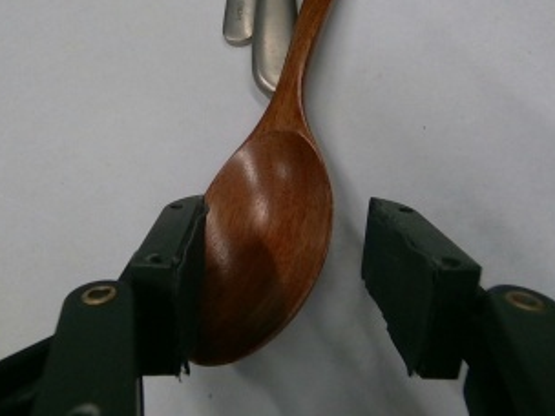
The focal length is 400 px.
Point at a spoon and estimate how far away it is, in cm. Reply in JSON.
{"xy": [269, 192], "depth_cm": 8.9}
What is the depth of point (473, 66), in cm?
12.5
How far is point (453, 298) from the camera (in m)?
0.07
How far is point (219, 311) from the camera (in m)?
0.08
